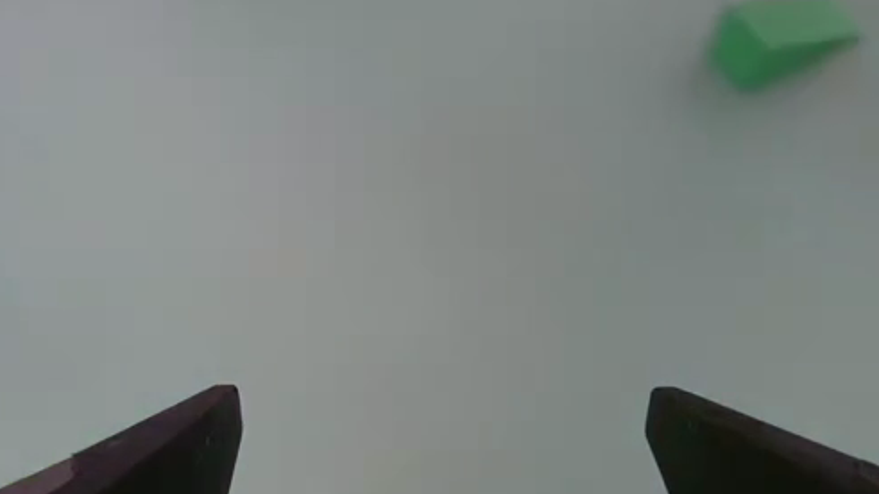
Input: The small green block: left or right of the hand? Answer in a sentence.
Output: Horizontally, the small green block is offset from the gripper to the right.
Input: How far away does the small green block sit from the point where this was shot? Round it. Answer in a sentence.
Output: Relative to the camera, the small green block sits at a depth of 25 cm.
